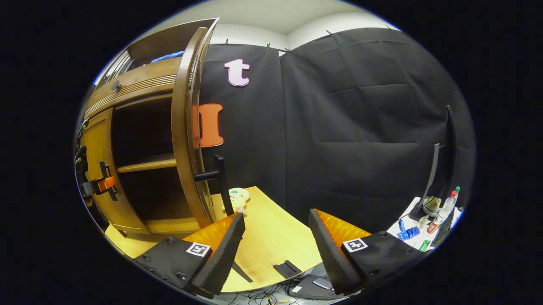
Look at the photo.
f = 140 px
What's the distance to the small plush toy located at (237, 197) from the camera position?
[A] 47.6cm
[B] 67.4cm
B
Estimate the real-world distance between the small plush toy located at (237, 197) and the wooden table located at (271, 237).
[A] 30.7cm
[B] 21.7cm
[C] 15.3cm
A
Which lies at a shorter distance from the camera: point (358, 157) or the wooden table located at (271, 237)?
[A] point (358, 157)
[B] the wooden table located at (271, 237)
B
Which one is less deep in the scene, point (278, 137) or point (331, 103)?
[A] point (278, 137)
[B] point (331, 103)
B
What is the Euclidean distance between point (242, 148) and point (244, 101)?
[A] 17.4cm
[B] 37.7cm
[C] 8.0cm
B
Length of the straight line joining point (311, 60) and point (331, 103)?
[A] 45.2cm
[B] 20.9cm
A
Say the depth of point (234, 192).
[A] 15.4cm
[B] 42.9cm
[C] 25.7cm
[D] 71.7cm
D
Along the viewing direction, how far away is point (311, 60)?
[A] 121.7cm
[B] 74.5cm
[C] 45.6cm
[D] 198.7cm
B
